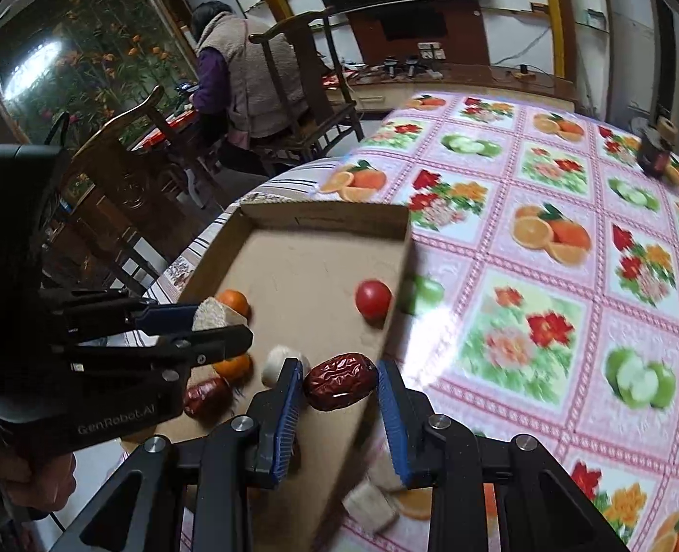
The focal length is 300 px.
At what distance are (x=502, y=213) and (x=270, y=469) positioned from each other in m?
0.303

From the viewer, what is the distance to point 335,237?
31.1 cm

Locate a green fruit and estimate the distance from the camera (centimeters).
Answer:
(427, 291), 25.0 centimeters

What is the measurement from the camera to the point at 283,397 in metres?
0.093

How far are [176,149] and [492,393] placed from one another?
33.97 inches

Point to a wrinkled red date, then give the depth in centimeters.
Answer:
(340, 383), 11.3 centimeters

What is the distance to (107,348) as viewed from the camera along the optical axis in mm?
93

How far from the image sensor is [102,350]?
0.090m

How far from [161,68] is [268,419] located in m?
3.229

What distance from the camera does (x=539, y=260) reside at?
23.0cm

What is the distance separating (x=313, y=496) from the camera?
0.173 metres

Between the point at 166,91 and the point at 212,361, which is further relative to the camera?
the point at 166,91

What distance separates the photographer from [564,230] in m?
0.237

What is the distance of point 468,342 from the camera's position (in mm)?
212

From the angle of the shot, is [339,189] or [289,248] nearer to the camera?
[289,248]

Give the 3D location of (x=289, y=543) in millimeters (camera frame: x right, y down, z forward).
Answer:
(-37, 197, 152)

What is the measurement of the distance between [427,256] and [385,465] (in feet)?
0.608

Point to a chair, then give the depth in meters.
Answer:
(303, 56), 0.941 meters

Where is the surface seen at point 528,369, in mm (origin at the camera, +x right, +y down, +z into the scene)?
(141, 68, 182)

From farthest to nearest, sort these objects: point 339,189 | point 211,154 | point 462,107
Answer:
1. point 211,154
2. point 462,107
3. point 339,189
